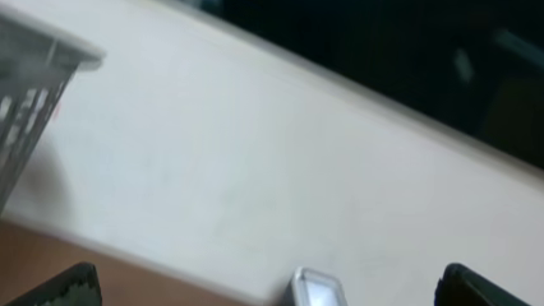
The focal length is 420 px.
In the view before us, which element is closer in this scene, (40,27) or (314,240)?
(40,27)

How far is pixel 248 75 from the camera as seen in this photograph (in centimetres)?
60.3

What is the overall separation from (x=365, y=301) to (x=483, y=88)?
0.40 m

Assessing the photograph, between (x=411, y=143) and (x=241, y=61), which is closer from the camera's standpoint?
(x=241, y=61)

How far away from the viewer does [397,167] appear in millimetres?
665

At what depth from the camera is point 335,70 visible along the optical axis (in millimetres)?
618

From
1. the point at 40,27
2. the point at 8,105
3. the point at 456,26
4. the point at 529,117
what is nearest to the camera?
the point at 8,105

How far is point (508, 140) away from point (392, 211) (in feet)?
0.73

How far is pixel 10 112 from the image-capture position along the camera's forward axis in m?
0.25

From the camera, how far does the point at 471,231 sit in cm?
70.8

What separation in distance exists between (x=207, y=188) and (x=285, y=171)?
12.1cm

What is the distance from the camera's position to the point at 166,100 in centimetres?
59.6

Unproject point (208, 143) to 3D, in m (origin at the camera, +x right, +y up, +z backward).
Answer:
(-0.095, 0.015, -0.618)

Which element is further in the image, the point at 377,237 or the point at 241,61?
the point at 377,237

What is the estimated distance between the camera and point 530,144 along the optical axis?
0.68 m

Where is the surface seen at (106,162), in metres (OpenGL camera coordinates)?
(-0.243, -0.014, -0.604)

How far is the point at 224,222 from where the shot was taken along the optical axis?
2.120 ft

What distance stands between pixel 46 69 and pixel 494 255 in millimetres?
742

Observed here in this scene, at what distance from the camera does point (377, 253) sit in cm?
69.3

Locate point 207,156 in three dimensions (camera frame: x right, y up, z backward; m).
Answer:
(-0.097, -0.004, -0.622)

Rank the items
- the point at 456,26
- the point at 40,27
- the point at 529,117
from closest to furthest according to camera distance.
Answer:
the point at 40,27
the point at 456,26
the point at 529,117

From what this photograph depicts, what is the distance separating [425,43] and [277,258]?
0.41m

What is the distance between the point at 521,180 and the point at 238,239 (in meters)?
0.48
